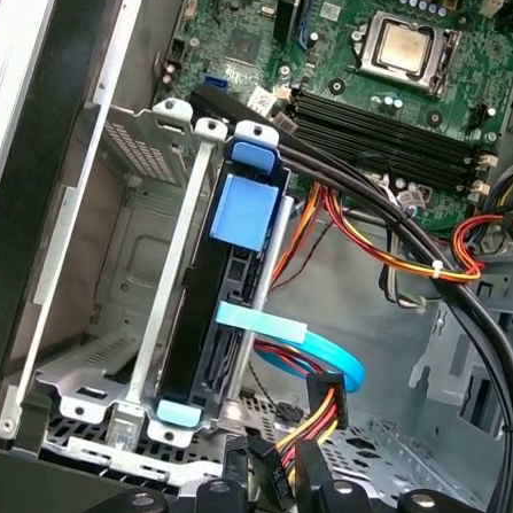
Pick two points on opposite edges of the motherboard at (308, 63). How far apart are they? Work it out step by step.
Actual size ≈ 24.9 cm
Opposite edges: (178, 28), (505, 118)
Size in pixels = √((505 - 178)² + (118 - 28)²) = 339 px
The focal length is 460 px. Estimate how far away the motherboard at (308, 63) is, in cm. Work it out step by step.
Depth = focal length · actual size / size in pixels = 460 · 24.9 / 339 = 33.8 cm
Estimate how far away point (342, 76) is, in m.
0.326
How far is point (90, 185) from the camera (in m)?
0.247
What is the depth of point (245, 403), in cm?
31.2
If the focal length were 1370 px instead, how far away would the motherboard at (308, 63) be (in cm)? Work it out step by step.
Depth = focal length · actual size / size in pixels = 1370 · 24.9 / 339 = 100.6 cm
